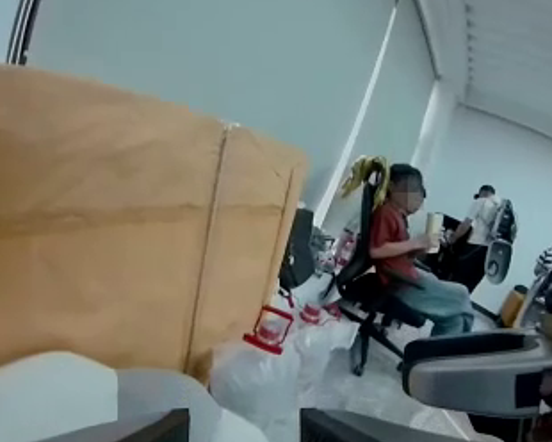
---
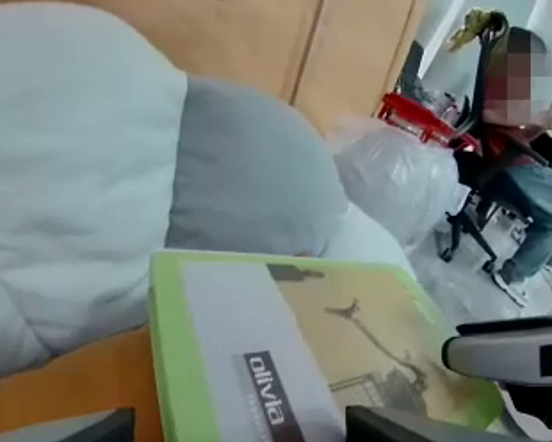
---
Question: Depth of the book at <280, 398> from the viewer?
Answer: roughly 97 mm

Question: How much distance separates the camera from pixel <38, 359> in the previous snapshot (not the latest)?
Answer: roughly 310 mm

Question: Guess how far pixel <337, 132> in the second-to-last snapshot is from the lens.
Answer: roughly 1500 mm

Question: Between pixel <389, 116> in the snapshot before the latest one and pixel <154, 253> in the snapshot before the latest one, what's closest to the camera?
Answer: pixel <154, 253> in the snapshot before the latest one

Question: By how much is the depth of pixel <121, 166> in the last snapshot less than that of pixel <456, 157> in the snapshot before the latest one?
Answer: 3201 mm

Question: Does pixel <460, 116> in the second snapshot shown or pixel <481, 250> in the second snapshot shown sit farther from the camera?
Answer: pixel <481, 250> in the second snapshot shown

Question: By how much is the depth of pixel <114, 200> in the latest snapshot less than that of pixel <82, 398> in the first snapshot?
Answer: 124 mm

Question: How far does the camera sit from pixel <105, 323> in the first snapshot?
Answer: roughly 463 mm

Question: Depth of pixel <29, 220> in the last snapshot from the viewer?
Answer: roughly 150 mm

